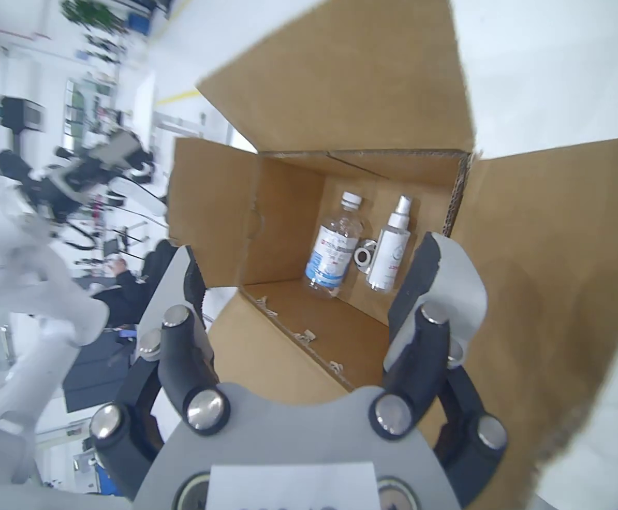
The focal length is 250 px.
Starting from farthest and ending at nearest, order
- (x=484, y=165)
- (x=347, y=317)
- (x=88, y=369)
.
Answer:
(x=88, y=369) > (x=347, y=317) > (x=484, y=165)

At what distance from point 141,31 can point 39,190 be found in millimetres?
6876

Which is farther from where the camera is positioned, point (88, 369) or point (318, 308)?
point (88, 369)

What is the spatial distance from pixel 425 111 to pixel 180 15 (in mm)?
4861

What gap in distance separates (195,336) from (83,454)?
6.963m

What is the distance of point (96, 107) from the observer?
525.3 centimetres

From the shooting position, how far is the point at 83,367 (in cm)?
438.7

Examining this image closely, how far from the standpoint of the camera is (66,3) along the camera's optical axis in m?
3.827

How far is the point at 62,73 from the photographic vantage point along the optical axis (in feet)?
15.501

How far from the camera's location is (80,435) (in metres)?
4.612

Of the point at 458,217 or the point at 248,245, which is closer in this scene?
the point at 458,217

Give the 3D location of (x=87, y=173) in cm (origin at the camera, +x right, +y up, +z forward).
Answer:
(-25.9, 9.4, 27.0)

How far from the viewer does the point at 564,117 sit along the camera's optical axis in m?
0.231

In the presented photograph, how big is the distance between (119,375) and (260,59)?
21.405 ft

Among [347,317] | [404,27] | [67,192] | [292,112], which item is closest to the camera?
[404,27]

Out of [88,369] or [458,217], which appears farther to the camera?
[88,369]

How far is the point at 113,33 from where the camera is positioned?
4522 mm

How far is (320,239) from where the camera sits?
409 millimetres

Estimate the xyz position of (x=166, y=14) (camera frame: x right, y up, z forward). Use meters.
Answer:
(-2.385, 4.008, 3.645)

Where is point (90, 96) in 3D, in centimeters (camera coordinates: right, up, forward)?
(-505.4, 365.3, 513.9)

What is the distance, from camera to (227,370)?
1.140 ft

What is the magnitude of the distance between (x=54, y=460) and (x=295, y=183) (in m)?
7.571

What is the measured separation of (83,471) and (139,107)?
6.370 metres
